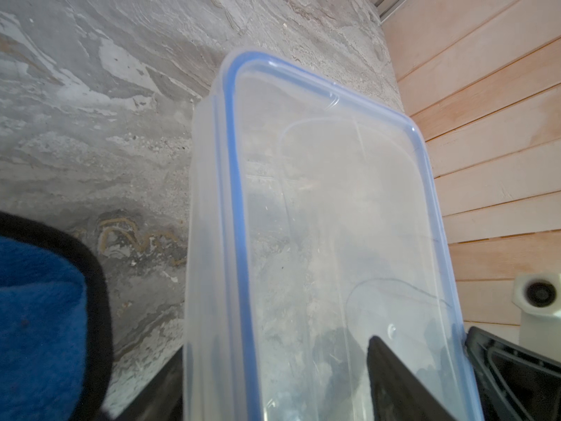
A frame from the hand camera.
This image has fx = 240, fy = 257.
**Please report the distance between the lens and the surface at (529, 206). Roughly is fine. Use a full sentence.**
From the lens, the surface at (529, 206) is about 0.35m away.

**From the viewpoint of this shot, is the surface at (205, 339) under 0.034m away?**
No.

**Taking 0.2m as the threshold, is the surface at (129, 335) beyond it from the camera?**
No.

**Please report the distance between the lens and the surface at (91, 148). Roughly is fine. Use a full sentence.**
In camera coordinates, the surface at (91, 148) has a depth of 0.13m.

